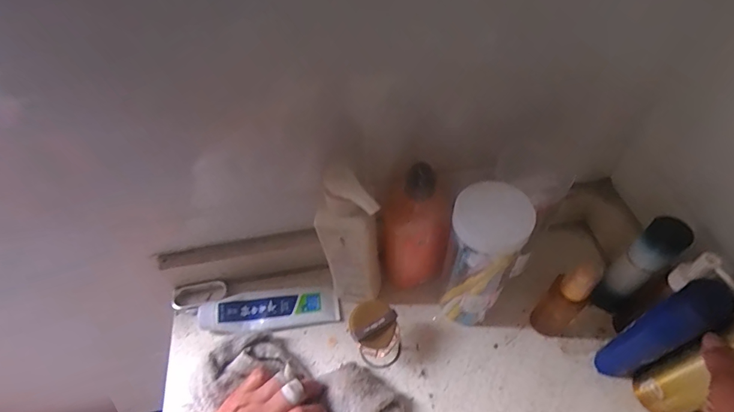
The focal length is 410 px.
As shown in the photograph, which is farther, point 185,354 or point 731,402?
point 185,354

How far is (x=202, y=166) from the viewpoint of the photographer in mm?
673

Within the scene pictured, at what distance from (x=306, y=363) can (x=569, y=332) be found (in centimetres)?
31.8

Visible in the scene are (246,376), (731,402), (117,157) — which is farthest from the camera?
(117,157)

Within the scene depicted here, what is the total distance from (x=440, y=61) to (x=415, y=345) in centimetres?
35.8

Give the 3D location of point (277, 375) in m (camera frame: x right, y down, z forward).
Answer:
(-0.093, 0.178, 0.427)

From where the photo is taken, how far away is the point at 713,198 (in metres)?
0.409

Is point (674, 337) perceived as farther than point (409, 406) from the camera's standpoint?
No

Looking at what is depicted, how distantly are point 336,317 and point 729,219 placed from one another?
0.427 meters

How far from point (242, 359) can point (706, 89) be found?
1.823 ft

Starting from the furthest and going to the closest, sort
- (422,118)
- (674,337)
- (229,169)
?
(229,169)
(422,118)
(674,337)

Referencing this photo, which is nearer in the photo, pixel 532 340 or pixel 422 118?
pixel 532 340

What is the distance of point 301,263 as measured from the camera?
537 millimetres

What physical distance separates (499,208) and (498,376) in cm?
22.6

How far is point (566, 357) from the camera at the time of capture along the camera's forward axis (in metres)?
0.473

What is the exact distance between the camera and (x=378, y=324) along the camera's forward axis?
0.446m

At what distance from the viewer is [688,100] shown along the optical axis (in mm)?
426

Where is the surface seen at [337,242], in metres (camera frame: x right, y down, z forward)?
(-0.030, 0.037, 0.413)

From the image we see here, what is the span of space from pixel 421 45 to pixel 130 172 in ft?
3.135

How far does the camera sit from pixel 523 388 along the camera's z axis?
456mm

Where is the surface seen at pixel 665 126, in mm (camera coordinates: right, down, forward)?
(330, -88, 450)

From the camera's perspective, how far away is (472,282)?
0.434 meters

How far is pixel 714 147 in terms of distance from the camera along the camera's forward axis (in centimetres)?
40.7
